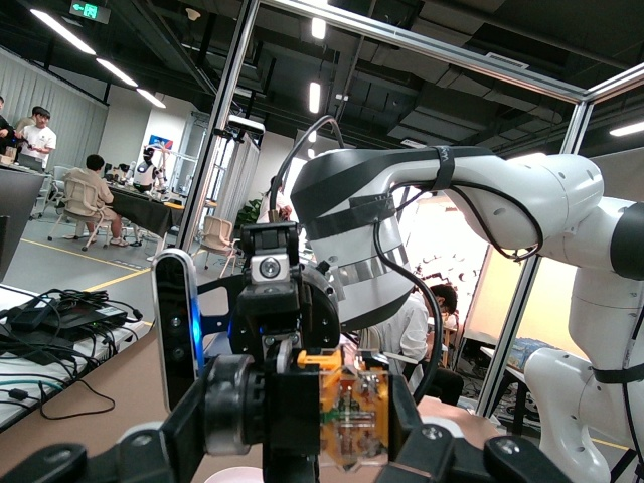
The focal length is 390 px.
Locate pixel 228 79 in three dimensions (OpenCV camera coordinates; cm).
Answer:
(-31.8, -54.7, 127.9)

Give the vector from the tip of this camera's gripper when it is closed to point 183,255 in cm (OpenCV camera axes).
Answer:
(-5.8, -5.8, 2.5)

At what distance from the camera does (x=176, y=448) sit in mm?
118

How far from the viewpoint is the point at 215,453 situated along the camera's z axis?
15.6cm

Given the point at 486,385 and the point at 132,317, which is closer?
the point at 132,317

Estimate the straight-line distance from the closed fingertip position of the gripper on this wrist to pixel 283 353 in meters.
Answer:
0.019

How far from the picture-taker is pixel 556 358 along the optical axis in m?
0.755

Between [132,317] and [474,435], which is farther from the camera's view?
[132,317]

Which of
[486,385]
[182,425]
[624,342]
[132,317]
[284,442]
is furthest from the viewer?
[486,385]

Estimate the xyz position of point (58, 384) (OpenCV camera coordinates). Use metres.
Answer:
(-0.598, 0.312, 0.867)

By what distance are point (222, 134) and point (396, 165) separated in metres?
0.963

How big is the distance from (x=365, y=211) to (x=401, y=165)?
0.078 metres

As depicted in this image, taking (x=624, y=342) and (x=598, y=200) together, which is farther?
(x=624, y=342)

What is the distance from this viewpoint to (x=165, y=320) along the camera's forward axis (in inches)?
7.37

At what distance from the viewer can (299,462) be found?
0.168m

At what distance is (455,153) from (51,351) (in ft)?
3.397

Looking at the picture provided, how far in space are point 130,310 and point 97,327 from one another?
7.76 inches

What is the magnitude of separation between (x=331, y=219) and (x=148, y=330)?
1108 millimetres

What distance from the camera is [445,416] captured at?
131.2 centimetres

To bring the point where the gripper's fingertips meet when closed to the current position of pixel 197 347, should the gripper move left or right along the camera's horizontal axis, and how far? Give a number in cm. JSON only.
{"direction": "left", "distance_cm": 5.2}

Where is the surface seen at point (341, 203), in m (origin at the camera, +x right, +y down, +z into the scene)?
(0.019, -0.048, 0.442)

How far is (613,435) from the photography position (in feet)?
2.093

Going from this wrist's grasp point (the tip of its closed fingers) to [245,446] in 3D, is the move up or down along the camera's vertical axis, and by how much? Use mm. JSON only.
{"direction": "down", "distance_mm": 19}

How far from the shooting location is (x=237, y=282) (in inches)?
10.96

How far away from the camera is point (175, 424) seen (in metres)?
0.121

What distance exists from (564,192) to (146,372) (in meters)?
1.023

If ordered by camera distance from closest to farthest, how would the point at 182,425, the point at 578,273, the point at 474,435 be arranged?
1. the point at 182,425
2. the point at 578,273
3. the point at 474,435
